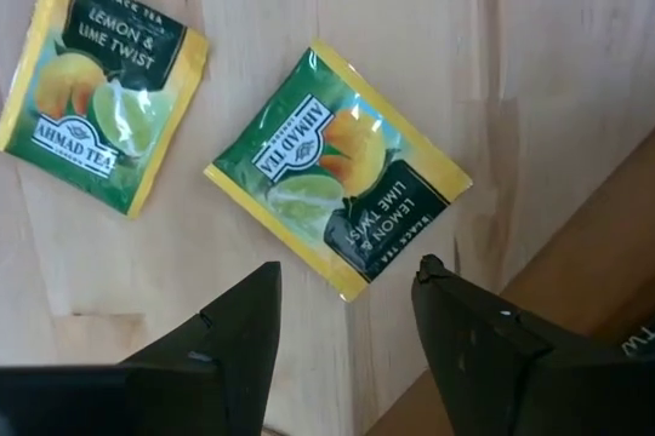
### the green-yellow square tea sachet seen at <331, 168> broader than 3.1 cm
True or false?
true

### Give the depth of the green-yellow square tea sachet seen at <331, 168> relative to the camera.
about 14.5 cm

